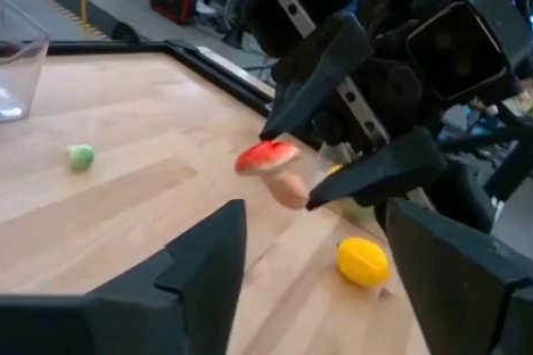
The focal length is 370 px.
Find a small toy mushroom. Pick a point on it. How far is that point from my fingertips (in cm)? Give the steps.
Where the fingertips would meet: pixel (314, 218), depth ≈ 11.0 cm
Small toy mushroom: pixel (262, 162), depth ≈ 14.8 cm
Ahead = object depth − fingertip depth = 14.8 − 11.0 = 3.8 cm
Right of the fingertips ≈ -1.7 cm
Down from the fingertips ≈ -1.6 cm
Total distance = √(ahead² + right² + down²) = √(3.8² + (-1.7)² + (-1.6)²) = 4.5 cm
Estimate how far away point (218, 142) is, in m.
0.615
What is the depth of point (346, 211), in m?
0.598
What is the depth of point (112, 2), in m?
3.811
